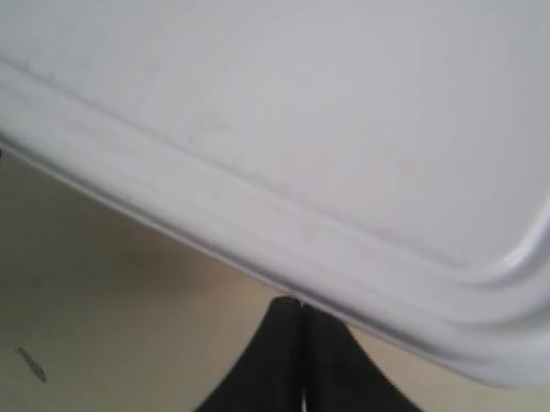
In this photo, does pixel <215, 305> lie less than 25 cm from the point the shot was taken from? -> yes
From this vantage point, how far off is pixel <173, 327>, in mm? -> ~166 mm
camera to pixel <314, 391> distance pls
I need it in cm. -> ~8.8 cm
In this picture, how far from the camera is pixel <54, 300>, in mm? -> ~175 mm
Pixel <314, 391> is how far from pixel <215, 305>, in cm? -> ~8.1 cm
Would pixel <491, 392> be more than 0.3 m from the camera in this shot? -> no
